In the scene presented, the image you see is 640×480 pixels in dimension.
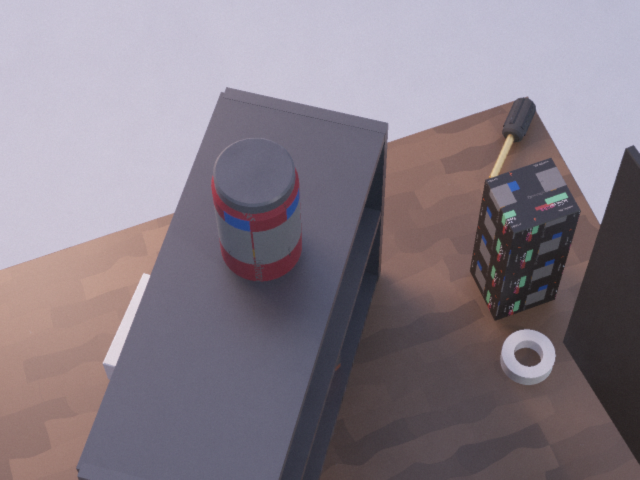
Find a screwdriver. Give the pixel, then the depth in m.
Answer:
(514, 128), 1.644 m

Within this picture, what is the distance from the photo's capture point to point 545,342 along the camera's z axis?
1513 mm

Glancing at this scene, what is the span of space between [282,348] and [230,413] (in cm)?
7.5

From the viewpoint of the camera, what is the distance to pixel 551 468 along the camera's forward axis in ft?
4.794

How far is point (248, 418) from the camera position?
3.848ft

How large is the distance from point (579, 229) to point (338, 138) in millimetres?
416

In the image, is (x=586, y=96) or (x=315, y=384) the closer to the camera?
(x=315, y=384)

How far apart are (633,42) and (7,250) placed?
1.226 m

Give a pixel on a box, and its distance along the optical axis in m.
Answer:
(523,238), 1.395 m

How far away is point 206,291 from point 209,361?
2.71 inches

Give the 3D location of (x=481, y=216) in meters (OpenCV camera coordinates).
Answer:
(0.171, -0.025, 1.465)

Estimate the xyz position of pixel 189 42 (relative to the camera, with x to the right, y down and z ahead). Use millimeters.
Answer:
(-249, -377, 2636)

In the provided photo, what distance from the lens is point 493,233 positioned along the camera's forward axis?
1.443 metres

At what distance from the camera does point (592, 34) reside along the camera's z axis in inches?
103.67

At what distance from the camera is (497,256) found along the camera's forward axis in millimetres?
1456

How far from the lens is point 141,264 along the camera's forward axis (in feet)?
5.217

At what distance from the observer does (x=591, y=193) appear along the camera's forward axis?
2457 millimetres

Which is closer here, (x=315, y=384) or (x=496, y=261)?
(x=315, y=384)

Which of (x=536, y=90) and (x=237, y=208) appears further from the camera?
(x=536, y=90)
